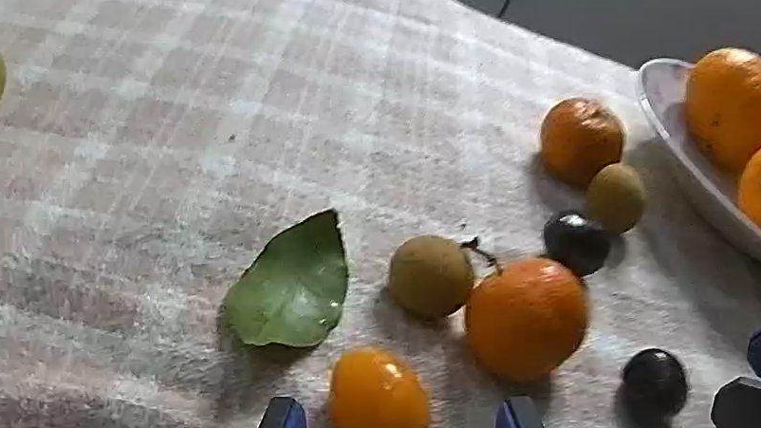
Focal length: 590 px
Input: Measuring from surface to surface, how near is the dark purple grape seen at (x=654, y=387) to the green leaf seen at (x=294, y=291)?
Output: 3.6 inches
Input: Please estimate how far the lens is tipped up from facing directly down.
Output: 48°
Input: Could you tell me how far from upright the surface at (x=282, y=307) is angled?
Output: 84°
